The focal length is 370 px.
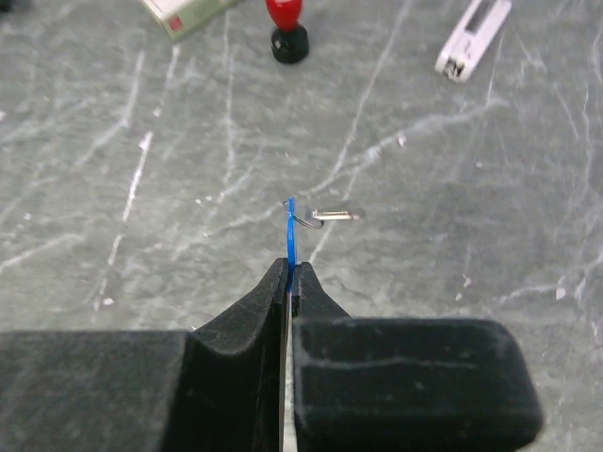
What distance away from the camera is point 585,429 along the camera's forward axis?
28.0cm

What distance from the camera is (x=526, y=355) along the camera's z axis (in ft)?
0.979

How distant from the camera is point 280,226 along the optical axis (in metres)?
0.346

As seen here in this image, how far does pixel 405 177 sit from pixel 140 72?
1.024ft

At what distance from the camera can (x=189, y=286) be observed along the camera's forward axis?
33.2 centimetres

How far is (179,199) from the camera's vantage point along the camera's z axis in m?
0.360

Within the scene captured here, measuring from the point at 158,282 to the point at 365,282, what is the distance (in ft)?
0.610

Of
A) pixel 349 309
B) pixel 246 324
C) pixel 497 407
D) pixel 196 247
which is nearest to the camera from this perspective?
pixel 497 407

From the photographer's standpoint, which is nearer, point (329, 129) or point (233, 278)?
point (233, 278)

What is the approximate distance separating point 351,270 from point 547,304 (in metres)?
0.167

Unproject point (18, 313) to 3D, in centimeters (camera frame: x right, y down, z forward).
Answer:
(-26.5, 8.2, 33.4)

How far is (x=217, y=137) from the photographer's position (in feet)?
1.244

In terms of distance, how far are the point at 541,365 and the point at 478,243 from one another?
0.357ft

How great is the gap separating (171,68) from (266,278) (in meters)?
0.372

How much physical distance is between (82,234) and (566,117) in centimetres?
48.9

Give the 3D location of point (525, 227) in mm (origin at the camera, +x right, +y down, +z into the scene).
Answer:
(195, 4, 332)

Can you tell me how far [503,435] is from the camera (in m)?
0.033

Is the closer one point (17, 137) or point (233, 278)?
point (233, 278)

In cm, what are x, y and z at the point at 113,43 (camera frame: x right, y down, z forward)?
(-22.7, -20.9, 42.7)

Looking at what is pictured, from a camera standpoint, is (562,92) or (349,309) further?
(562,92)

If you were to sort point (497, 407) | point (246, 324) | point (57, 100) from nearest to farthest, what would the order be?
1. point (497, 407)
2. point (246, 324)
3. point (57, 100)

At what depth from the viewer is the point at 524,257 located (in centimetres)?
32.3

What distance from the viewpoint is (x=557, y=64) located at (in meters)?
0.384
